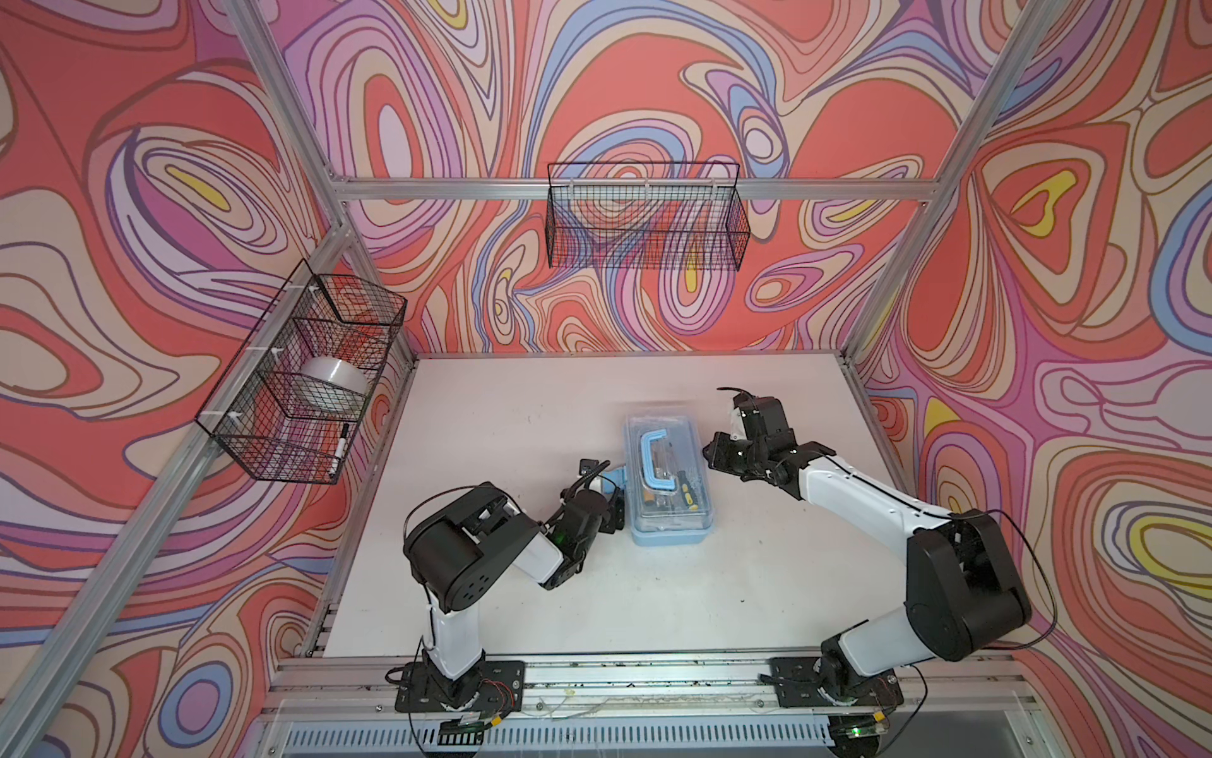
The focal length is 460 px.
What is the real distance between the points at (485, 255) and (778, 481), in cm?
79.8
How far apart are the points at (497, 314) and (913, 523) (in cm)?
98.7
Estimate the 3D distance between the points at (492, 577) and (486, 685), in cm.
34.3
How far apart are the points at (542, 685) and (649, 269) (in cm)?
88.0
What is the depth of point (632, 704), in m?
0.736
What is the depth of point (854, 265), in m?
1.094
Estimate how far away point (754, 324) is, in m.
1.220
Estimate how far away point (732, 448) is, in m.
0.802
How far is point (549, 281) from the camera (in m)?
1.118
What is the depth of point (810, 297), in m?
1.166
